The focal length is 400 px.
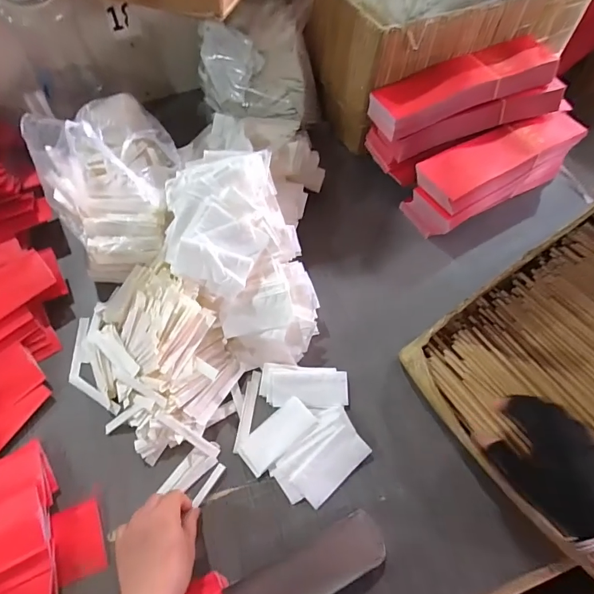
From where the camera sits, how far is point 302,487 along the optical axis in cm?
46.5

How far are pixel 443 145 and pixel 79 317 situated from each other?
0.61m

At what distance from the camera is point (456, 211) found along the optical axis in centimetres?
60.9

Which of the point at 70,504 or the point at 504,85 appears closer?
the point at 70,504

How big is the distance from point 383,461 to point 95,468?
14.00 inches

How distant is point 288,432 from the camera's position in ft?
1.62

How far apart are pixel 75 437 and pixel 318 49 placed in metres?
0.72

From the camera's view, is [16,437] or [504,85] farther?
[504,85]

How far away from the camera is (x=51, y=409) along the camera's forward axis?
1.661ft

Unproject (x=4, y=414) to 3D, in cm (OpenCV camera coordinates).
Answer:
(-37.8, 15.1, 49.0)

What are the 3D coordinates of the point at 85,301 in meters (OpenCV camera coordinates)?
(-0.323, 0.007, 0.592)

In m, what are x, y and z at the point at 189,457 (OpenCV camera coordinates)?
(-0.134, 0.200, 0.481)

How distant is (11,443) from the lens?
48.0cm

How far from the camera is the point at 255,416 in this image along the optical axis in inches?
19.95

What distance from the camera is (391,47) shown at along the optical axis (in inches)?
23.23

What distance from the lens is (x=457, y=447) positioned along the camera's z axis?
1.611 ft

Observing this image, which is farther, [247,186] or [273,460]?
[247,186]

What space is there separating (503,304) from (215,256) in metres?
0.40

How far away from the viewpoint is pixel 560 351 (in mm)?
520

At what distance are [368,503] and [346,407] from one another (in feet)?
0.38

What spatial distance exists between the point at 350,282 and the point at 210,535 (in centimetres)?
38.6
